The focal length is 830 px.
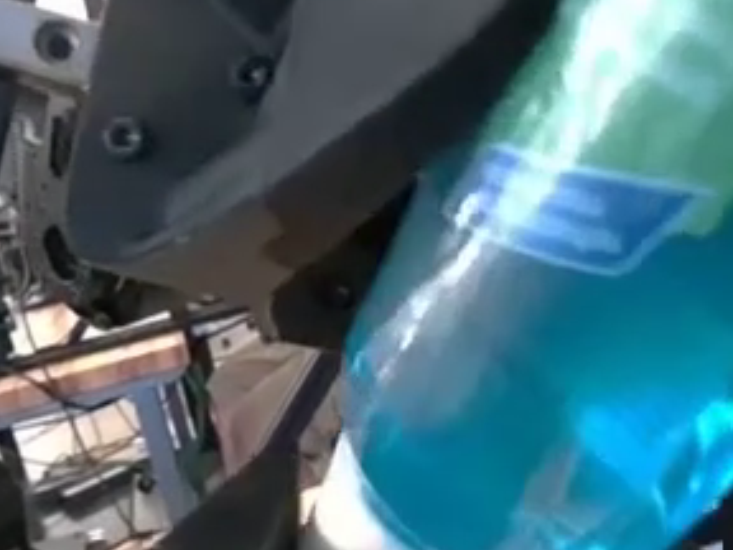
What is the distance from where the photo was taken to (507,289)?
6.4 centimetres

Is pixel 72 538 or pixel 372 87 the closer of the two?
pixel 372 87

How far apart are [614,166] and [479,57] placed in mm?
14

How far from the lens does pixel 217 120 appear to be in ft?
0.369

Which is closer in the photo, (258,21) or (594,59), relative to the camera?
(594,59)

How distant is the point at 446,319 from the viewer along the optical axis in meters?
0.067

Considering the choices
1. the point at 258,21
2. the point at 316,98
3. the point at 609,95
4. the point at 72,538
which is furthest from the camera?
the point at 72,538

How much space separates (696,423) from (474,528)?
0.065 ft

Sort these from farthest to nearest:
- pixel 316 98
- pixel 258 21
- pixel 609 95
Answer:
pixel 258 21
pixel 316 98
pixel 609 95

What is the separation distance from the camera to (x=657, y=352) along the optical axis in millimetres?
62

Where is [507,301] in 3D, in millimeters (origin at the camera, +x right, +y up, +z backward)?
(11, -2, -64)

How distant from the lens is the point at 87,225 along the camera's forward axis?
0.356ft

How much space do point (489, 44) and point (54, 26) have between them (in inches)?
3.68

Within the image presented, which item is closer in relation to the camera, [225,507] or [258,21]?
[225,507]

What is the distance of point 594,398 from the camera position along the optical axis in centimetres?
6.4

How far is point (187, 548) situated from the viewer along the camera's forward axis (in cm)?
7.3

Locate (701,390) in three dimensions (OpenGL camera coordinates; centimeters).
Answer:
(2.5, -0.9, -6.3)

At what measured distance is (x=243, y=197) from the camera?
0.090 metres

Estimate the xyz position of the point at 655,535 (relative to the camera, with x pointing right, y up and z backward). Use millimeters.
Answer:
(24, -22, -68)

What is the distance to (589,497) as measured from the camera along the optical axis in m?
0.066

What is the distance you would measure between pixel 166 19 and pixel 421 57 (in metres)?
0.054
